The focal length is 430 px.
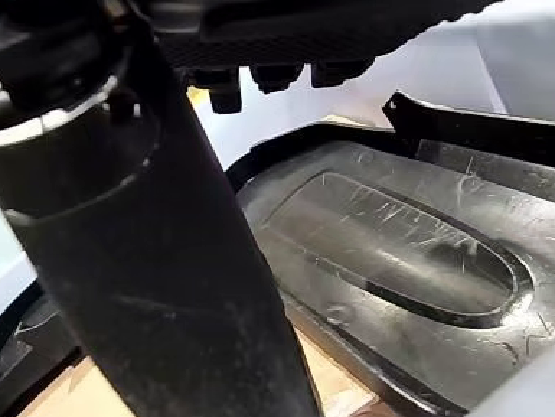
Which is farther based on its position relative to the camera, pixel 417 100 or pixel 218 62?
pixel 417 100

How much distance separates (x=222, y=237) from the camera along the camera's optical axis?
0.207 feet

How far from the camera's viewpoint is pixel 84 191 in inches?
2.11

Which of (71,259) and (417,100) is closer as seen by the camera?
(71,259)

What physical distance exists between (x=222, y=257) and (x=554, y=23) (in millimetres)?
168

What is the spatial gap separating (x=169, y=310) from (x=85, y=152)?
0.084 ft

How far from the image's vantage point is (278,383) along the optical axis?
7.1 centimetres

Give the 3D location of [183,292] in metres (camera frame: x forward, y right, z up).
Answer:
(0.062, -0.013, -0.012)

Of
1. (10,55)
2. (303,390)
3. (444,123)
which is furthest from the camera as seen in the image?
(444,123)

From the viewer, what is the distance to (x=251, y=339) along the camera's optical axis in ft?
0.221

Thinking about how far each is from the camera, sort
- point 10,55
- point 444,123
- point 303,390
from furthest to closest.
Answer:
1. point 444,123
2. point 303,390
3. point 10,55

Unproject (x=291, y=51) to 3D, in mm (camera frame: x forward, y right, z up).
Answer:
(67, 2, 24)

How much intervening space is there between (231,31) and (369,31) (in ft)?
0.067

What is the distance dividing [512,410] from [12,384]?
1.149 feet

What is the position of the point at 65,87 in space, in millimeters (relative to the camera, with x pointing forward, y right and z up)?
(53, -28, 16)

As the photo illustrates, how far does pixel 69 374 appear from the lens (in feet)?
1.035

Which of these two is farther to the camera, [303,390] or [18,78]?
[303,390]

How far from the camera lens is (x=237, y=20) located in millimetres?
58

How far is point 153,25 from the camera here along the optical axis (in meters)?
0.057

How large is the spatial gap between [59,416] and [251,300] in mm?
293

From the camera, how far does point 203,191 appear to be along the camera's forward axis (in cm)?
6.1

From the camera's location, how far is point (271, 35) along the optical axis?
63 millimetres

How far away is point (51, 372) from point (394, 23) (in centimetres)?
35.4
